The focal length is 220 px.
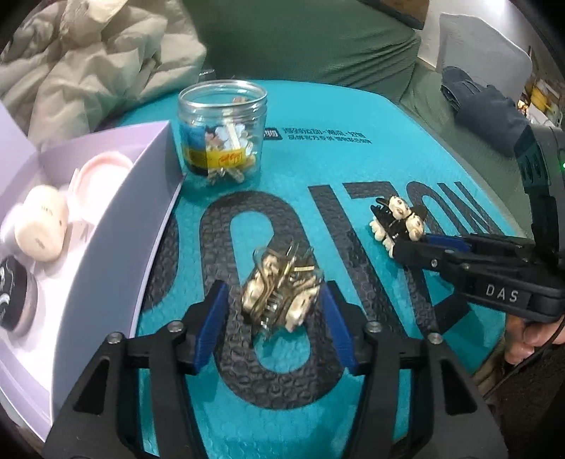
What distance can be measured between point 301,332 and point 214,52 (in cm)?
58.8

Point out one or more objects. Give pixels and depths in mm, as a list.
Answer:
- black clip [396, 221]: 154 mm
- gold clip [281, 293]: 116 mm
- open lilac box [106, 226]: 83 mm
- teal mat [353, 170]: 244 mm

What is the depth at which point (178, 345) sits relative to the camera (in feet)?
0.215

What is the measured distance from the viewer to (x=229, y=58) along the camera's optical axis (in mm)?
414

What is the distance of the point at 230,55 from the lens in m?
0.408

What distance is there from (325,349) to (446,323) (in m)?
0.118

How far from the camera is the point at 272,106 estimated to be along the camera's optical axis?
0.348m

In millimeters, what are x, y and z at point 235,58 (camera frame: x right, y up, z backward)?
(-106, 429, -418)

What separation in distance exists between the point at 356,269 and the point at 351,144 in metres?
0.205

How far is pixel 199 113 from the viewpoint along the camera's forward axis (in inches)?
5.57

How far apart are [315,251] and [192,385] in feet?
0.428

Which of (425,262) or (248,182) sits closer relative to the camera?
(425,262)

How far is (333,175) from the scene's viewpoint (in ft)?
0.758

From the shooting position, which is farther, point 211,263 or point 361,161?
point 361,161

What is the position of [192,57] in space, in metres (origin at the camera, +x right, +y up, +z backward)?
(-0.181, 0.364, -0.332)

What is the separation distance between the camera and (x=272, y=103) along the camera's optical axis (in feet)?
1.169

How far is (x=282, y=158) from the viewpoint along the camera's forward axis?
241mm

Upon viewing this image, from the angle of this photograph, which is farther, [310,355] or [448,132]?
[448,132]
